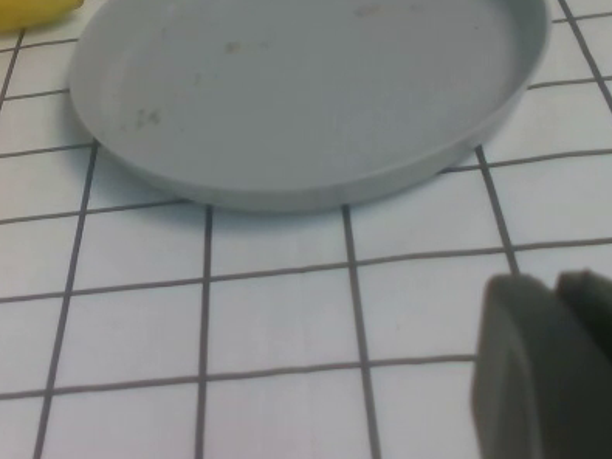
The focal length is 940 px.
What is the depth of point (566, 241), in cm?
29.7
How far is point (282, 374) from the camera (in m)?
0.28
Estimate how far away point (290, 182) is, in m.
0.34
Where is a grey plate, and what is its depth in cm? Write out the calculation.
Location: (310, 61)
Edges: (74, 104), (547, 20)
Size in pixels = √((547 − 74)² + (104 − 20)²) = 480 px
Physical size ≈ 18.4 cm
Depth = focal length × physical size / size in pixels = 940 × 18.4 / 480 = 36.0 cm
